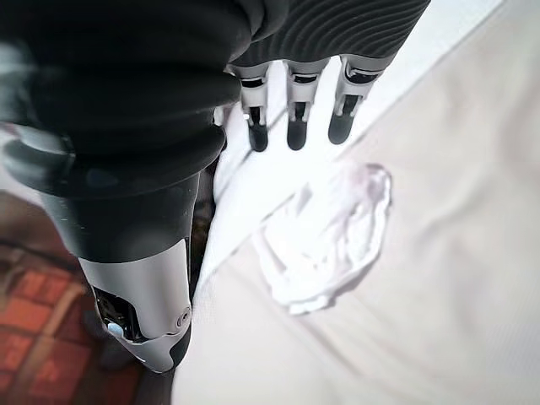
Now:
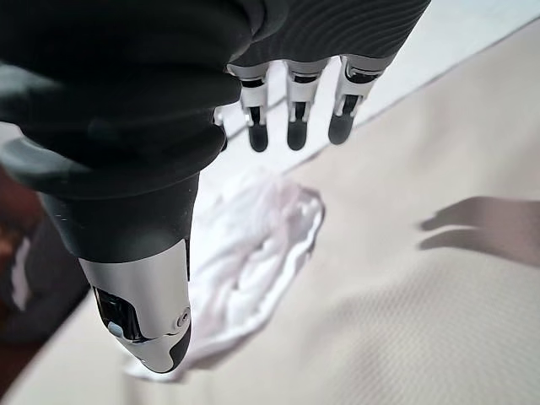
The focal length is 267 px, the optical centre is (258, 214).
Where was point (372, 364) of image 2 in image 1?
[457, 253]
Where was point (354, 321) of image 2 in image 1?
[439, 235]
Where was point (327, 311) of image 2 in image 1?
[419, 236]
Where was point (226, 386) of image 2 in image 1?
[367, 294]
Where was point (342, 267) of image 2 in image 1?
[420, 208]
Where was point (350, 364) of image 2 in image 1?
[444, 258]
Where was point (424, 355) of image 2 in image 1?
[486, 239]
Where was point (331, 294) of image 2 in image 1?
[418, 225]
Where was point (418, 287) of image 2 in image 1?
[474, 205]
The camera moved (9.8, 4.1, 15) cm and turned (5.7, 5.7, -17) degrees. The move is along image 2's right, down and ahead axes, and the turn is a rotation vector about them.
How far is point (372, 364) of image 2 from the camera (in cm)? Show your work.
Same point in image 1: (457, 253)
Lens distortion: small
Without the rotation = (457, 253) rotated by (-5.7, -5.7, 17) degrees = (401, 328)
Parallax in y = 328 − 364 = -36 px
Pixels from centre = 328 − 214 = 114 px
Depth = (focal length × move down − pixels from centre × move ahead) ÷ parallax = (267 × 4.1 − 114 × 15) ÷ (-36) = (1094.7 − 1710) ÷ (-36) = -615.3 ÷ (-36) = 17.1 cm
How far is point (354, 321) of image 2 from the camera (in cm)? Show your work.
Same point in image 1: (439, 235)
Lens distortion: small
Without the rotation = (439, 235) rotated by (-5.7, -5.7, 17) degrees = (389, 306)
Parallax in x = 389 − 354 = 35 px
Pixels from centre = 389 − 258 = 131 px
Depth = (focal length × move right − pixels from centre × move ahead) ÷ parallax = (267 × 9.8 − 131 × 15) ÷ 35 = (2616.6 − 1965) ÷ 35 = 651.6 ÷ 35 = 18.6 cm
